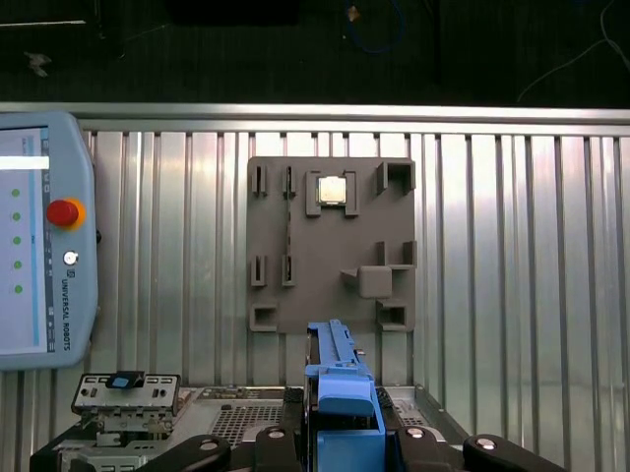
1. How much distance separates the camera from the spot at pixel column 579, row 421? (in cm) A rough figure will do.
49 cm
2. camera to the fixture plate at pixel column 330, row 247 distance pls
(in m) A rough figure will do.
0.48 m
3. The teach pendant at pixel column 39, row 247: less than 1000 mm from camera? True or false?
true
